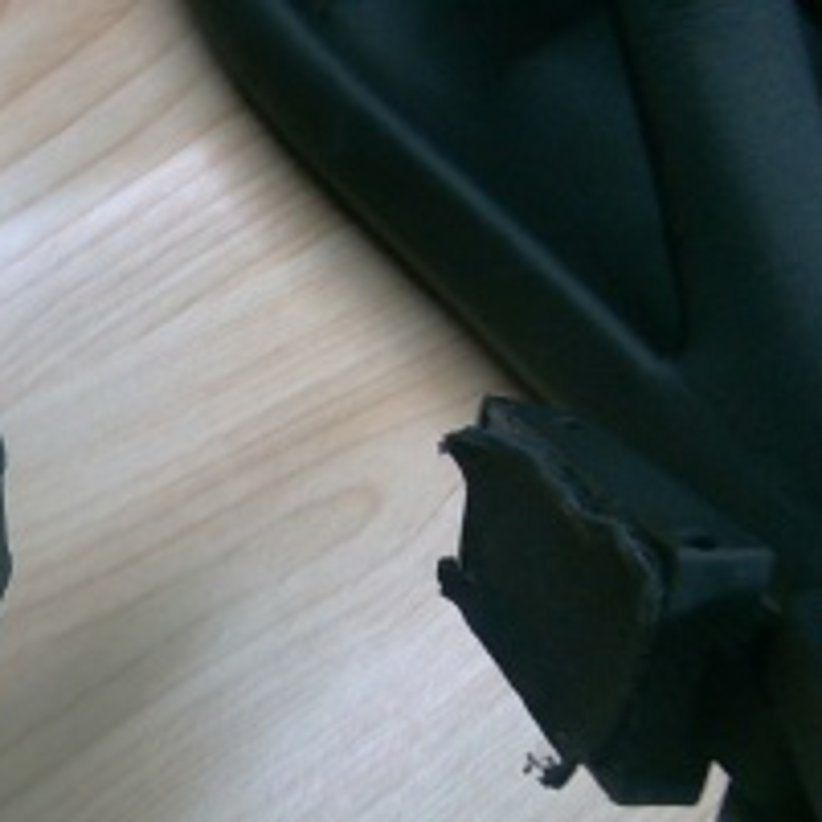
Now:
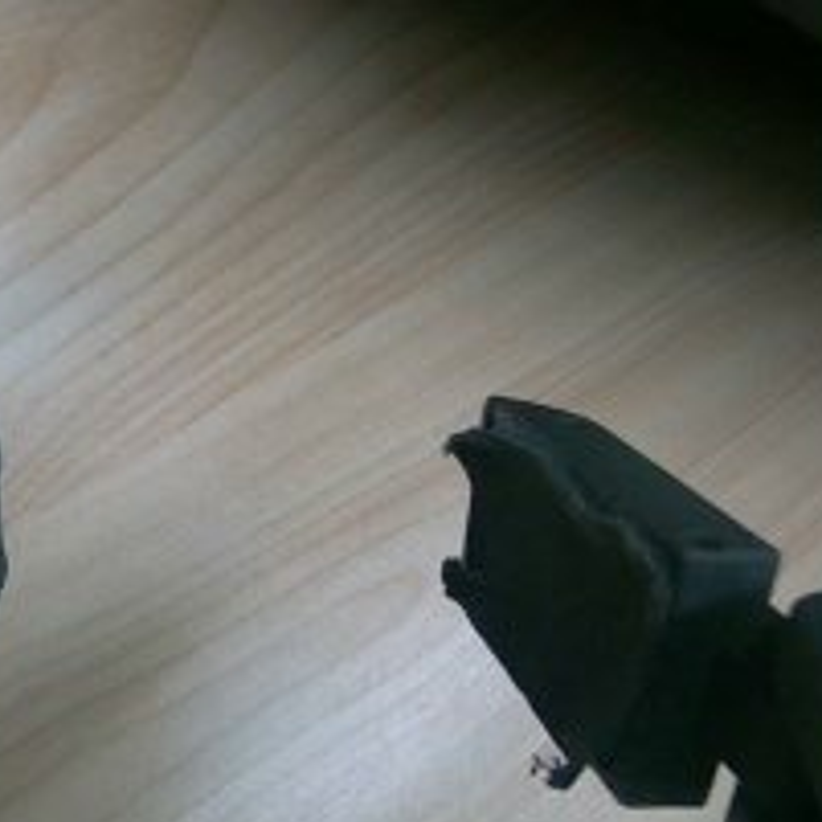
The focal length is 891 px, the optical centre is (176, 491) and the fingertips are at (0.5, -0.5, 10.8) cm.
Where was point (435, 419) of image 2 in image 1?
[396, 336]
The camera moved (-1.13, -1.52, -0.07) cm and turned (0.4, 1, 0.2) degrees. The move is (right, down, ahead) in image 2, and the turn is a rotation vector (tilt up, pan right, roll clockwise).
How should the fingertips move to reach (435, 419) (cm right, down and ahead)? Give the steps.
In image 1: (396, 336)
Lens distortion: small
Without the rotation = (396, 336) rotated by (-0.4, -1, -0.2) degrees = (379, 342)
Shift in y = 342 - 419 = -77 px
Pixels from centre = 342 - 491 = -149 px
Depth = (focal length * move down - pixels from centre * move ahead) / shift = (891 * (-1.52) - (-149) * (-0.07)) / (-77) = (-1354.32 - 10.43) / (-77) = -1364.75 / (-77) = 17.7 cm
Right of the camera = (x - centre x) * depth / focal length = (435 - 176) * 17.7 / 891 = 5.1 cm
Down from the camera = (y - centre y) * depth / focal length = (419 - 491) * 17.7 / 891 = -1.4 cm
Offset = (right, down, depth) - fingertips = (5.1, -1.4, 17.7) - (0.5, -0.5, 10.8) = (4.6, -0.9, 6.9) cm
Between the fingers? no
